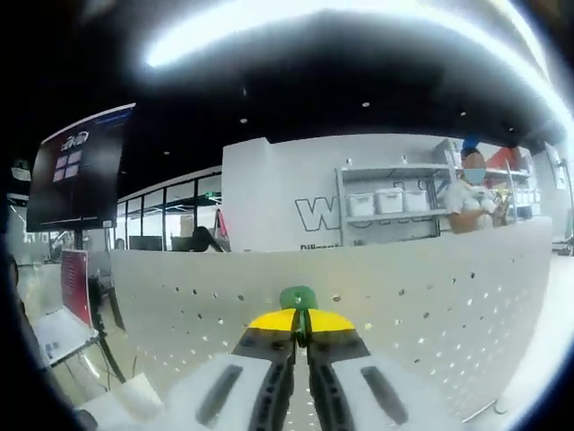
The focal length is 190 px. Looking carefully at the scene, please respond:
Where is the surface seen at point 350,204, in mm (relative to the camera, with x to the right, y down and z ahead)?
(546, -173, 1964)

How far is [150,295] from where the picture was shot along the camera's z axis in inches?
6.42

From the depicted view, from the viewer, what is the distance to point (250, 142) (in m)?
2.710

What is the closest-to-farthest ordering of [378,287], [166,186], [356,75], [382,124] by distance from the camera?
[378,287], [356,75], [382,124], [166,186]

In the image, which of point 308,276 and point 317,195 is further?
point 317,195

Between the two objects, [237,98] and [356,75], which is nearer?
[356,75]

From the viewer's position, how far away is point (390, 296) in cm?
12.2

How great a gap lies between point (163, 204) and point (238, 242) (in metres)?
2.812

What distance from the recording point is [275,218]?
2.747 meters

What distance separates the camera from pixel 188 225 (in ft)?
11.701

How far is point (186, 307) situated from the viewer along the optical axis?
5.96 inches

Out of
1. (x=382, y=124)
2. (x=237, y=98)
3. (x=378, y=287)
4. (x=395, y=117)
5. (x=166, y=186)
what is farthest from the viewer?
(x=166, y=186)

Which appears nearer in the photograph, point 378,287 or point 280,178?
point 378,287

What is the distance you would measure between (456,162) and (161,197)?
5.922 m

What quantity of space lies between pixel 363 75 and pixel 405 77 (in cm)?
54.0

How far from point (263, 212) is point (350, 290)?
8.333ft

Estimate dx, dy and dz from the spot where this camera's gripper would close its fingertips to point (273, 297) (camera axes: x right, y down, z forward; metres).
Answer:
(-0.031, 0.004, 0.009)

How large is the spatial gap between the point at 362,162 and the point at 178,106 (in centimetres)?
267.4

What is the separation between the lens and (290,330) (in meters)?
0.082

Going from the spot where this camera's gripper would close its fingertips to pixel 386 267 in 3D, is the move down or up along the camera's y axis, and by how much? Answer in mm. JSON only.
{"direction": "up", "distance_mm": 22}

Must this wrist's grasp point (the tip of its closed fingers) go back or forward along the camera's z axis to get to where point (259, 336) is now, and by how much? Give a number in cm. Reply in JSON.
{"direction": "back", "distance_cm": 5.4}

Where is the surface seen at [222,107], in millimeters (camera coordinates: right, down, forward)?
(-965, -1439, 1962)

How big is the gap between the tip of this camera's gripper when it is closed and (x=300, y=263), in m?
0.027

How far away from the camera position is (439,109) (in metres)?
1.820

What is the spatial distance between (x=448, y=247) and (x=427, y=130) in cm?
337.9

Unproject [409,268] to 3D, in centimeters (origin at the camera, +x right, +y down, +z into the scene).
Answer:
(8.2, 3.5, 12.1)

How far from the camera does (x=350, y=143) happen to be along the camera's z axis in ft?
8.607
